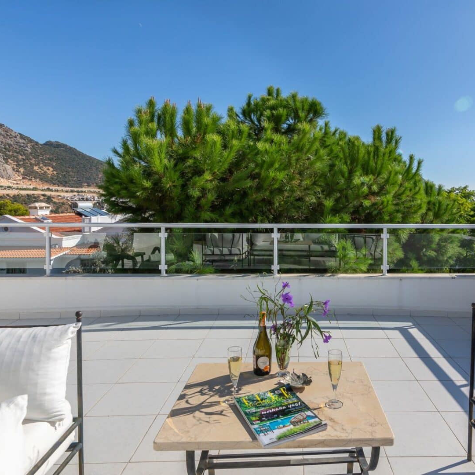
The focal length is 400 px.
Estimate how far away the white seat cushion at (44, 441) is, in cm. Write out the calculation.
Opposite edges: (48, 422), (48, 474)
Real size ≈ 19.8 cm
Size in pixels = 474 - 422 = 52 px
Distance = focal length * real size / size in pixels = 400 * 19.8 / 52 = 152.3 cm
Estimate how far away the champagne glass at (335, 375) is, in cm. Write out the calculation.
Opposite edges: (334, 349), (334, 409)
Real size ≈ 24.6 cm
Size in pixels = 409 - 349 = 60 px
Distance = focal length * real size / size in pixels = 400 * 24.6 / 60 = 164.0 cm
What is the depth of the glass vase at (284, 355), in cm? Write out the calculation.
Opposite edges: (283, 338), (283, 376)
Real size ≈ 17.3 cm
Size in pixels = 376 - 338 = 38 px
Distance = focal length * real size / size in pixels = 400 * 17.3 / 38 = 182.1 cm
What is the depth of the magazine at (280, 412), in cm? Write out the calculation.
Opposite edges: (234, 398), (326, 427)
Real size ≈ 35.7 cm
Size in pixels = sqrt((326 - 234)^2 + (427 - 398)^2) = 96 px
Distance = focal length * real size / size in pixels = 400 * 35.7 / 96 = 148.8 cm
